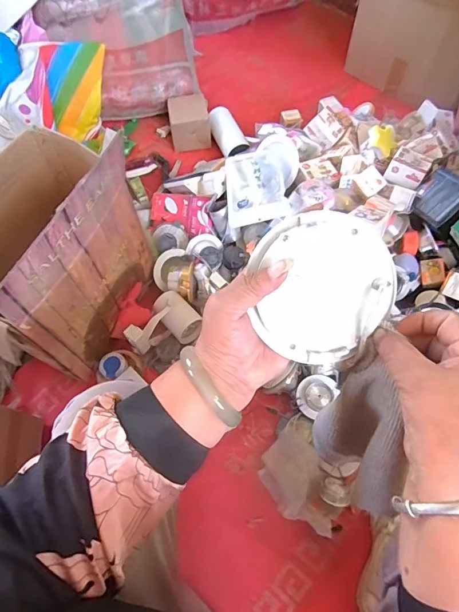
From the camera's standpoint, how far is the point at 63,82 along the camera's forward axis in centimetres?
105.2

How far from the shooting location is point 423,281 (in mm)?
885

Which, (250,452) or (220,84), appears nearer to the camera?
(250,452)

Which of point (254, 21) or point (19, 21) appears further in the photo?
point (254, 21)

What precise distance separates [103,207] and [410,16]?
1097 mm

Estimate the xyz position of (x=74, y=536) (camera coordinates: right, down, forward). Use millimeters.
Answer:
(-105, 156, 261)

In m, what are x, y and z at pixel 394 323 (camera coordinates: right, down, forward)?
(0.126, 0.013, 0.294)

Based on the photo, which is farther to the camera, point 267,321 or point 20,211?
point 20,211

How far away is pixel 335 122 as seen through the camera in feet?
3.331

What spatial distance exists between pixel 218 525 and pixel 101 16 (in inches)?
52.40

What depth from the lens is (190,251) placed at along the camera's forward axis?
36.06 inches

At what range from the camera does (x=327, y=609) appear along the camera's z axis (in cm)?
65.6

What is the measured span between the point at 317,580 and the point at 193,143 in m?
1.106

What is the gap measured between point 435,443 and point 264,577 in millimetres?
614

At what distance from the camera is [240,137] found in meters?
1.094

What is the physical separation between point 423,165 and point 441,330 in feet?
2.670

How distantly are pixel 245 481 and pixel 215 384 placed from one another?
0.547 meters

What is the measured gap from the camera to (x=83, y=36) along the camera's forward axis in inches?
43.87

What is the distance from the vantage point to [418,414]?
0.239 metres

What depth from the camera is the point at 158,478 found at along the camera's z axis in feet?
0.913

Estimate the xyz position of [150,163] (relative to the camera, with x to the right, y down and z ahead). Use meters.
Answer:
(-0.222, -0.403, 1.087)

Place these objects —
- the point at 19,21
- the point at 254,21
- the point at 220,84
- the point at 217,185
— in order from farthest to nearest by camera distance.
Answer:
1. the point at 254,21
2. the point at 220,84
3. the point at 19,21
4. the point at 217,185

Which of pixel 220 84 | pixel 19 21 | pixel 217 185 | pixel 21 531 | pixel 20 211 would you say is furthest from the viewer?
pixel 220 84
